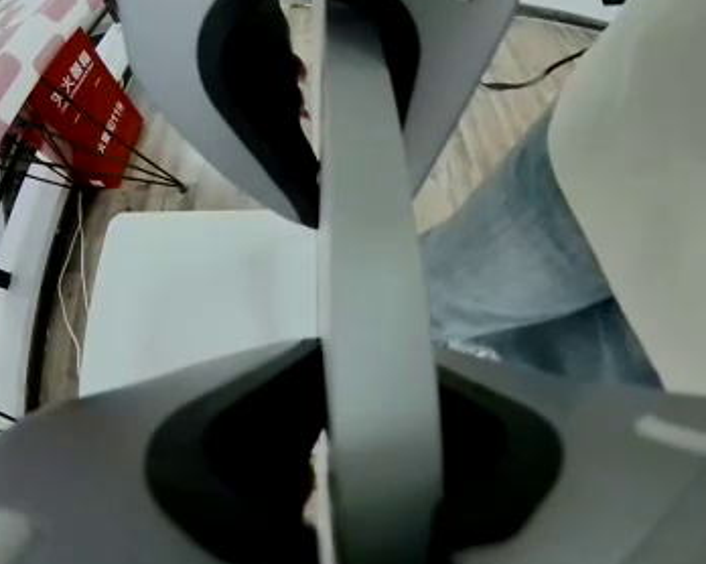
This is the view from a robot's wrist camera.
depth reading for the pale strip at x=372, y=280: 68 millimetres
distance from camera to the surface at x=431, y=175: 976 millimetres
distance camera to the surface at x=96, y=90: 662 millimetres
